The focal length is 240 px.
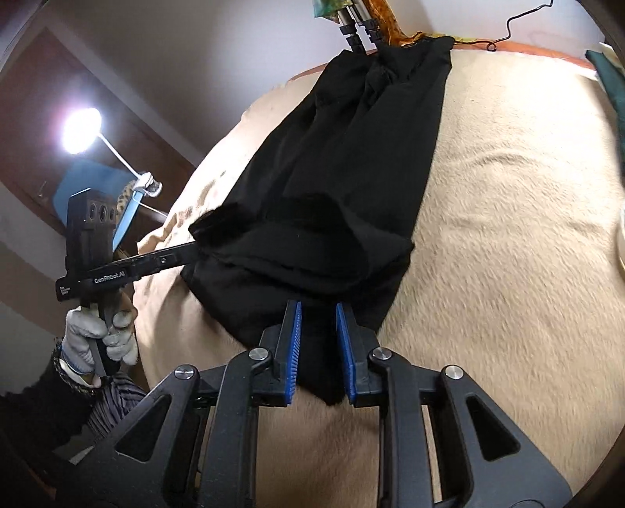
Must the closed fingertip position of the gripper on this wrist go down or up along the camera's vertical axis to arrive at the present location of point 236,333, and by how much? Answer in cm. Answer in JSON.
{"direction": "down", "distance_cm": 2.2}

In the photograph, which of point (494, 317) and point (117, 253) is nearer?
point (494, 317)

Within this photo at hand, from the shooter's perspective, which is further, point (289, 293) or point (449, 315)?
point (289, 293)

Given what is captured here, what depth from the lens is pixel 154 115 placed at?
109.4cm

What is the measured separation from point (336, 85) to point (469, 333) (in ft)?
0.986

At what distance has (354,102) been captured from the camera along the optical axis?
0.215 metres

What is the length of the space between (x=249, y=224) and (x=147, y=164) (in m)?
1.458

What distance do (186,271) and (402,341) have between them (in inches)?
8.19

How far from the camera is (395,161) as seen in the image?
0.463ft

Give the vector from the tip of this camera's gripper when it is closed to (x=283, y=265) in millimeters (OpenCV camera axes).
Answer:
(-19, -25, 14)

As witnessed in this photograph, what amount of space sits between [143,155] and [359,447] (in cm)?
163.0

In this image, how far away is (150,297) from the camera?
259 mm

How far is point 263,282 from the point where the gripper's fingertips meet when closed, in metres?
0.042

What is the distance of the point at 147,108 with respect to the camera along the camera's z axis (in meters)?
1.043

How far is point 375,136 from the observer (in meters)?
0.154

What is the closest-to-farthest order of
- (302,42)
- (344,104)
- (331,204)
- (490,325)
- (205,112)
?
(490,325) < (331,204) < (344,104) < (302,42) < (205,112)

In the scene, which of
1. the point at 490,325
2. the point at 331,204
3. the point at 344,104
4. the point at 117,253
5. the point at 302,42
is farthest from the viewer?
the point at 117,253

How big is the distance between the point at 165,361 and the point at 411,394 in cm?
22.3

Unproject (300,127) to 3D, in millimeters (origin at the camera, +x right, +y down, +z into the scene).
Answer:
(-14, -134, 246)

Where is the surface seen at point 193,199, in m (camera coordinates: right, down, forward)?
(-0.178, -0.070, 0.320)

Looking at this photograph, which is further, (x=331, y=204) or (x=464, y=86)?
(x=464, y=86)

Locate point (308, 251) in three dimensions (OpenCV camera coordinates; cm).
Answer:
(-0.3, 0.2, 13.6)

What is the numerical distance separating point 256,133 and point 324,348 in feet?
1.103

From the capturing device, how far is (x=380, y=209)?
0.131 meters

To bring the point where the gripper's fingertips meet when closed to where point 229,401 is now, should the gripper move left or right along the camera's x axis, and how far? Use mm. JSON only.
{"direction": "left", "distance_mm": 24}

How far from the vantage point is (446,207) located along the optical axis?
12.3 cm

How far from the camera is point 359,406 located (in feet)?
0.206
